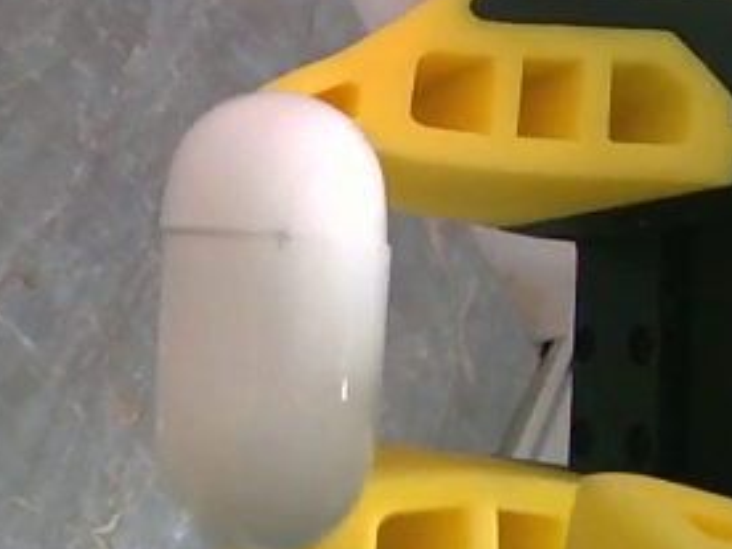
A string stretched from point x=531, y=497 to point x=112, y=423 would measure 272 millimetres.
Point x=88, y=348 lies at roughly 378 millimetres from the camera.
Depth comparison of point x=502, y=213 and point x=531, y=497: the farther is point x=502, y=213.
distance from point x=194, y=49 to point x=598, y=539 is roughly 426 millimetres
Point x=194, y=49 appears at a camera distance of 490 millimetres.
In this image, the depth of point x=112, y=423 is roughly 379 millimetres.
